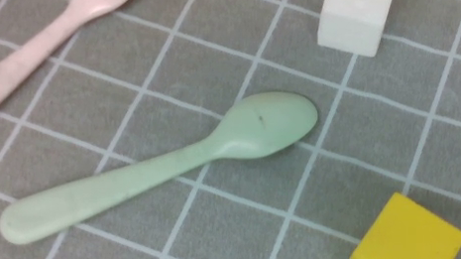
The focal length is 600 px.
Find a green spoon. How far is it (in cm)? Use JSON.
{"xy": [264, 123], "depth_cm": 29.3}
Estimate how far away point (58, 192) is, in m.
0.285
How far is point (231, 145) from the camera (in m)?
0.293
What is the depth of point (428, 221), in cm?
25.2
